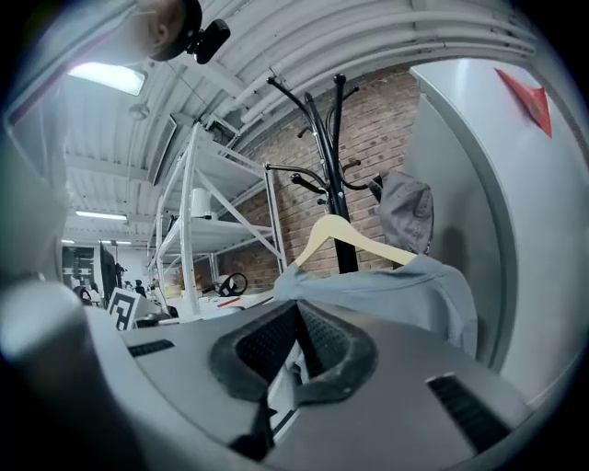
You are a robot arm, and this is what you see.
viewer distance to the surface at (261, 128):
1284 millimetres
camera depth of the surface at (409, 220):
224 millimetres
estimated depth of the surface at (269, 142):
1205 millimetres
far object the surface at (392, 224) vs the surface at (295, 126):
The surface at (295, 126)
